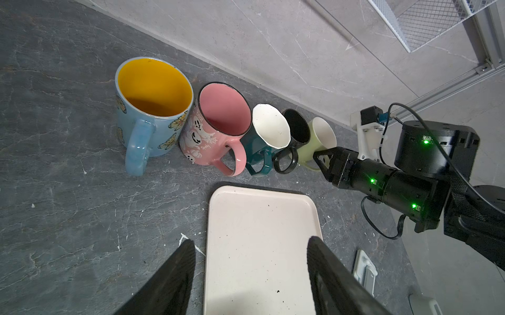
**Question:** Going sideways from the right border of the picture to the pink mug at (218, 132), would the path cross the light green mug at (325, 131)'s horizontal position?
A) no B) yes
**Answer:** B

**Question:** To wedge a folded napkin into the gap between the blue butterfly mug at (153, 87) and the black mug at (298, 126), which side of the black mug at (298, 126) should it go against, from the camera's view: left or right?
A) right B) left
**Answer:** B

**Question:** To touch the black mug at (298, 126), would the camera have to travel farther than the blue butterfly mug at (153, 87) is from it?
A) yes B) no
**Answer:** A

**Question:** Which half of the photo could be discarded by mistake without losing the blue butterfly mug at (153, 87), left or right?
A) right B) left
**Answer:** A

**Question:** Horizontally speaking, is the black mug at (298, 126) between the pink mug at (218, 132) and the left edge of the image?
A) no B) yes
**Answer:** A

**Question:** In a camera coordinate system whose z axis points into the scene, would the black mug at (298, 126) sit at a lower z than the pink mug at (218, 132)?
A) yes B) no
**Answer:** B

